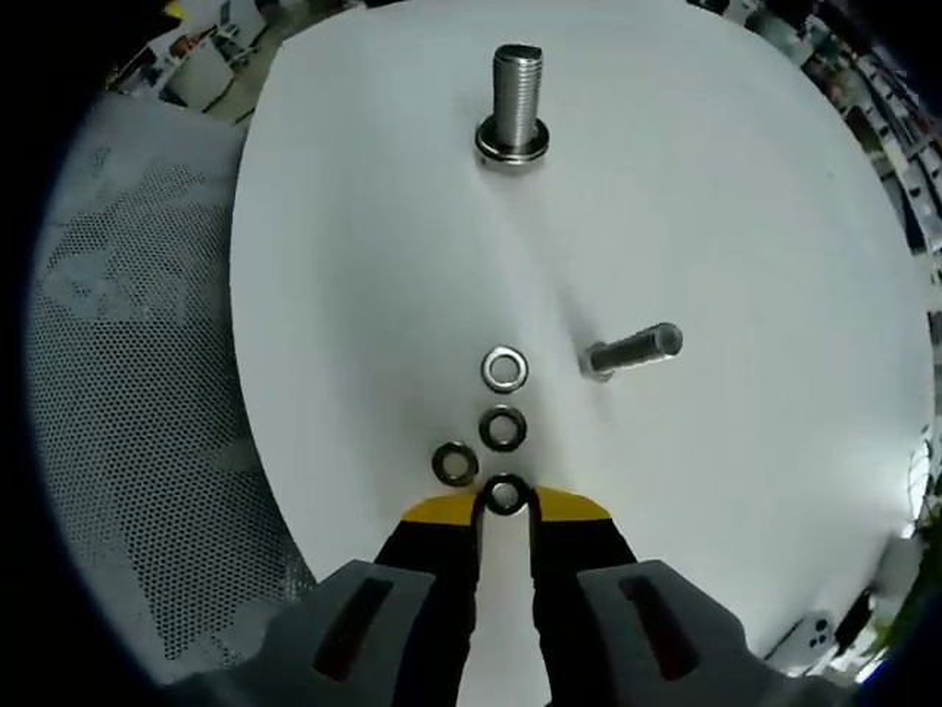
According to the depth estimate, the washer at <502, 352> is 128 mm from the camera.
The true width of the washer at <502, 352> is 19 mm.
